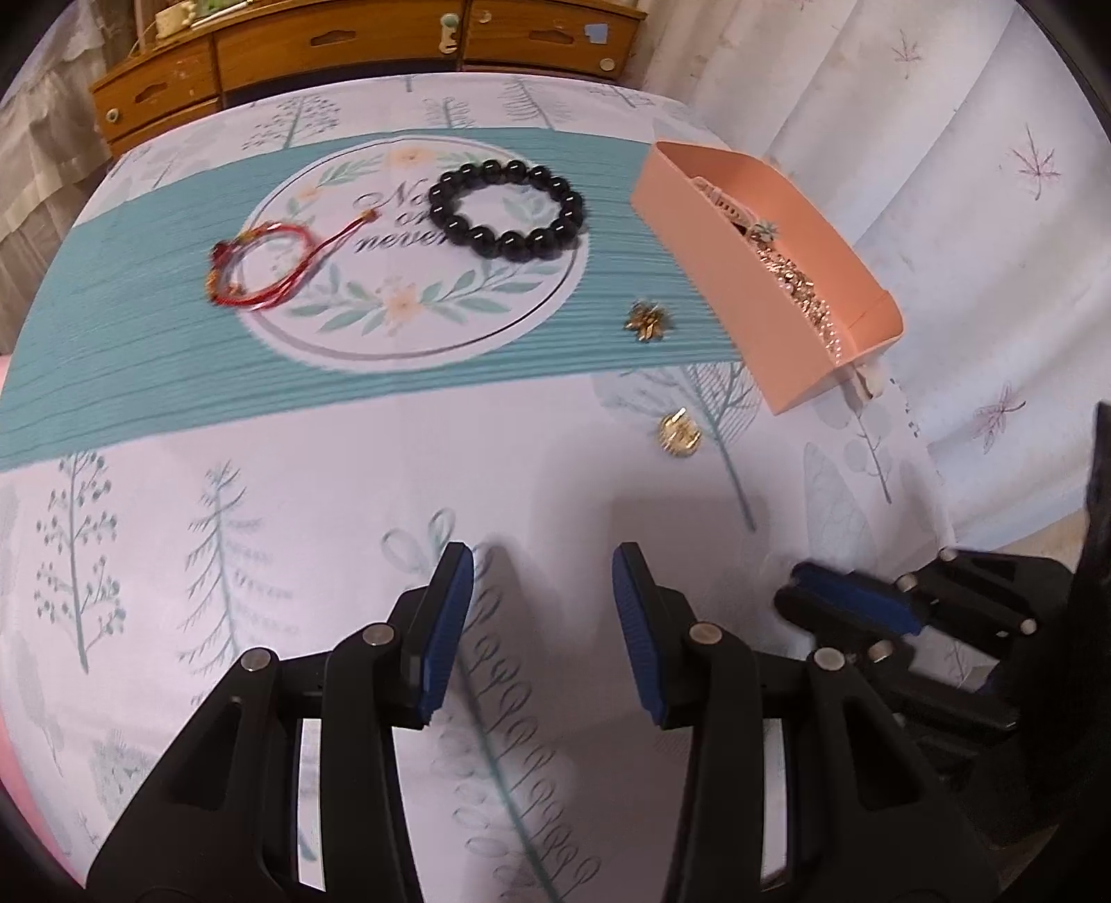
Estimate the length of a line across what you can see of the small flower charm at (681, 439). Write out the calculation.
True size ≈ 2.0 cm
Edges: (667, 416), (691, 454)
Apparent size = √((691 - 667)² + (454 - 416)²) = 45 px
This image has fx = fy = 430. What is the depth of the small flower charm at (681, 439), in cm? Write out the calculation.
Distance = focal length · true size / apparent size = 430 · 2.0 / 45 = 19.1 cm
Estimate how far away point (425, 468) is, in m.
0.154
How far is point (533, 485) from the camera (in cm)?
15.9
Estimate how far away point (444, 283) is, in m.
0.191
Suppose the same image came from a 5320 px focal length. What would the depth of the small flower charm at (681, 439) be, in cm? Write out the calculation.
Distance = focal length · true size / apparent size = 5320 · 2.0 / 45 = 236.4 cm
